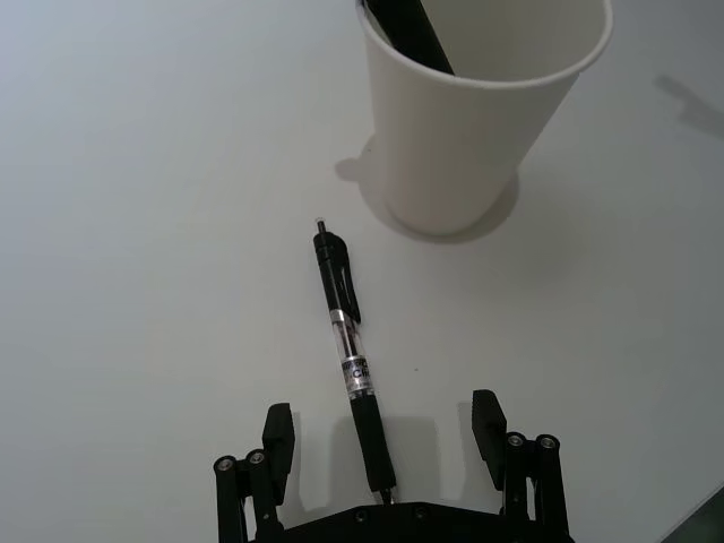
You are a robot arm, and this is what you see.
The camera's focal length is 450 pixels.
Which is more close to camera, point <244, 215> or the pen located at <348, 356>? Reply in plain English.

Of point <244, 215> and the pen located at <348, 356>, nearest the camera position is the pen located at <348, 356>.

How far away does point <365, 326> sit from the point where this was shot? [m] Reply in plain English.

Point <365, 326> lies at roughly 0.214 m from the camera.

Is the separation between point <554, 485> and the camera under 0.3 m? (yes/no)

Yes.

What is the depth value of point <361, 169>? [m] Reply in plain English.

The camera's distance to point <361, 169> comes out to 0.254 m.

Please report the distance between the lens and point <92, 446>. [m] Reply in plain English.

The camera is separated from point <92, 446> by 0.189 m.

